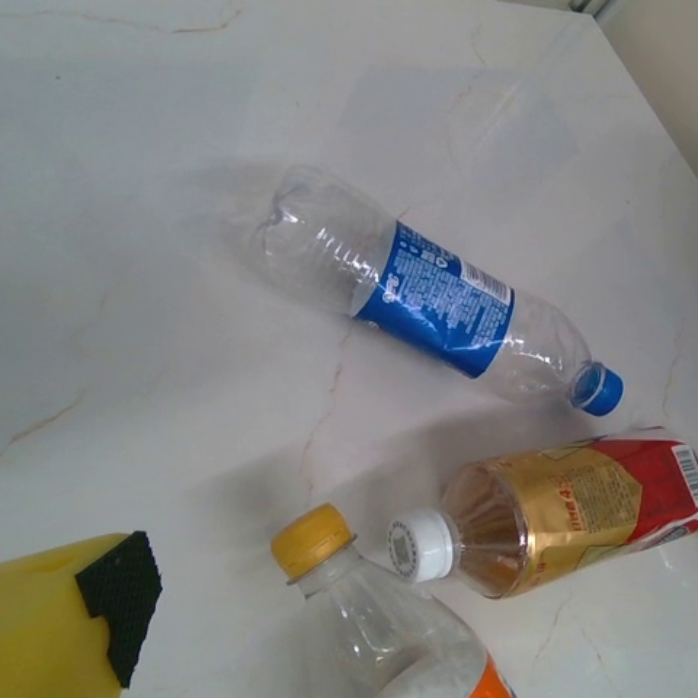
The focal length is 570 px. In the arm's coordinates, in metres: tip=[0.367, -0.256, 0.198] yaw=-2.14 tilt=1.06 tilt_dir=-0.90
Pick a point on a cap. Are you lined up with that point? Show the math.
Cap: pixel (317, 534)
Where the gripper would land if lowered straight down: (212, 629)
Error right in the image: about 0.024 m
Error up in the image: about 0.032 m
Image right, in the arm's axes = (cos(yaw), sin(yaw)) = (cos(-2.14), sin(-2.14)) = (-0.539, -0.842)
Image up, in the arm's axes = (-sin(yaw), cos(yaw)) = (0.842, -0.539)
Move = error right * image right + error up * image up = 0.024 * (-0.539, -0.842) + 0.032 * (0.842, -0.539) = (0.014, -0.037) m
New position = tip + move = (0.367, -0.256) + (0.014, -0.037) = (0.381, -0.293) m
Length of the move = sqrt(0.014^2 + (-0.037)^2) = 0.040 m
Lined up (within 0.02 m)? 0.040 >= 0.02, so no
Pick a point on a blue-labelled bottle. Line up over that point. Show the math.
Blue-labelled bottle: pixel (330, 247)
Where the gripper would land if lowered straight down: (212, 629)
Error right in the image: about 0.018 m
Error up in the image: about 0.169 m
Image right, in the arm's axes = (cos(yaw), sin(yaw)) = (cos(-2.14), sin(-2.14)) = (-0.539, -0.842)
Image up, in the arm's axes = (-sin(yaw), cos(yaw)) = (0.842, -0.539)
Move = error right * image right + error up * image up = 0.018 * (-0.539, -0.842) + 0.169 * (0.842, -0.539) = (0.133, -0.106) m
New position = tip + move = (0.367, -0.256) + (0.133, -0.106) = (0.500, -0.362) m
Length of the move = sqrt(0.133^2 + (-0.106)^2) = 0.170 m
Lined up before the move (within 0.02 m)? 0.170 >= 0.02, so no
